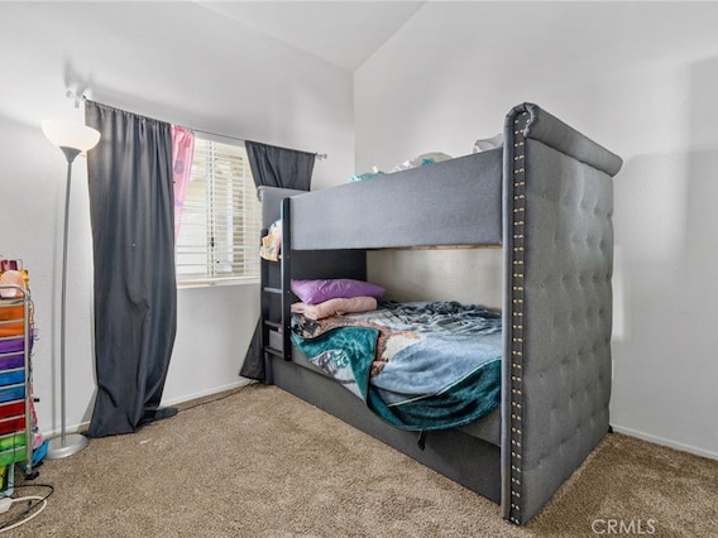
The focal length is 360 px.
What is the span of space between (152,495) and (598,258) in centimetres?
224

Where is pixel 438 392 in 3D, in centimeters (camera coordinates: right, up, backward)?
(33, -51, -148)

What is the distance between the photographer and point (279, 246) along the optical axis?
8.55 feet

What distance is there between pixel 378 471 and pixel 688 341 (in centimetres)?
163

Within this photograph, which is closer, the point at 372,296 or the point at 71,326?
the point at 71,326

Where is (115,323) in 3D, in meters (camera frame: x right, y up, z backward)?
(-1.44, -0.33, -2.12)

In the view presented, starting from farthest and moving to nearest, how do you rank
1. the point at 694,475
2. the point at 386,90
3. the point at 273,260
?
the point at 386,90 > the point at 273,260 > the point at 694,475

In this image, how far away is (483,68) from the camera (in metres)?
2.49

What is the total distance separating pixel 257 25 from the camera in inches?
111

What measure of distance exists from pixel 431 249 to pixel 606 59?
1.52m

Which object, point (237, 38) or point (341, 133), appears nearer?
point (237, 38)

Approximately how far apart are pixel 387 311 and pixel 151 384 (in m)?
1.59

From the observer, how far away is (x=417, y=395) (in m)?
1.56

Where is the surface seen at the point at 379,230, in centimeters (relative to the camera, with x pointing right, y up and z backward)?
(10, 19, -181)

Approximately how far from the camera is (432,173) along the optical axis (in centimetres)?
156

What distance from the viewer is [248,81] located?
111 inches

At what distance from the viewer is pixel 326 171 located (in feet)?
11.0

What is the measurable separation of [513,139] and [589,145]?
0.55 meters

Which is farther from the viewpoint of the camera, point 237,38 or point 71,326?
point 237,38

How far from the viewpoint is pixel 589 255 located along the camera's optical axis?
1.63 m

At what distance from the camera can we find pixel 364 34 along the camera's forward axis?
10.0ft

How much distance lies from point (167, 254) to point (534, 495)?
2.32 m

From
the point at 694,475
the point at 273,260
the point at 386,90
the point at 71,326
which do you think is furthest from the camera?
the point at 386,90
